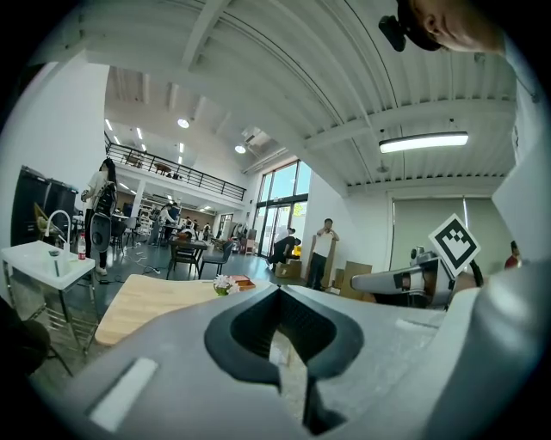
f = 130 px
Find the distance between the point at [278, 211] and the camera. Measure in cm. Its depth is about 536.0 centimeters.
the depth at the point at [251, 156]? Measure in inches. Depth: 270.3 inches.
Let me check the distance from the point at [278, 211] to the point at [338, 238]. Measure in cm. It's about 295.4 centimeters.
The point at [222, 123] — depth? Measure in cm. It's about 488.8 centimeters away.
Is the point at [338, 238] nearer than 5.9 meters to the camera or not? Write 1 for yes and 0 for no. 1
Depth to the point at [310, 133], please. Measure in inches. Close to 66.9 inches.
